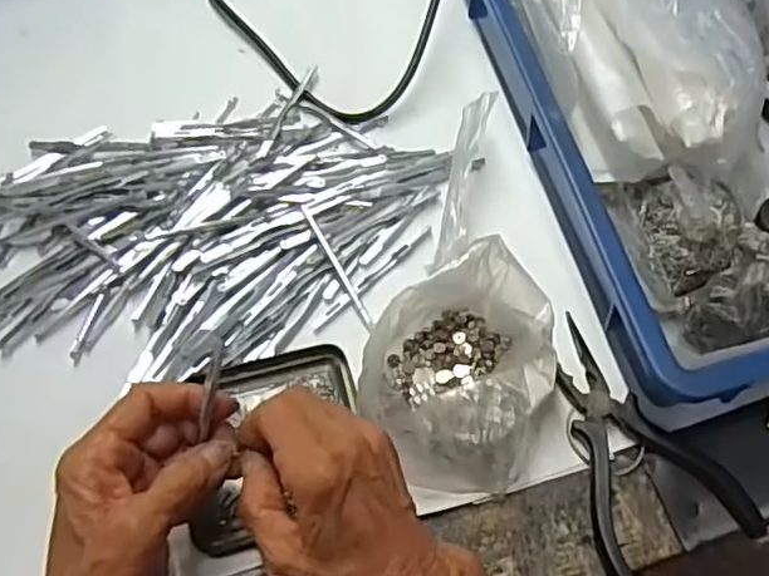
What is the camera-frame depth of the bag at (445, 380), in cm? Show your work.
Edge pixels: (486, 235), (486, 493)
Real size across the line of sight ≈ 14.2 cm
Apparent size = 493 - 235 = 258 px
Focal length ≈ 720 px
Depth = focal length * real size / apparent size = 720 * 14.2 / 258 = 39.6 cm
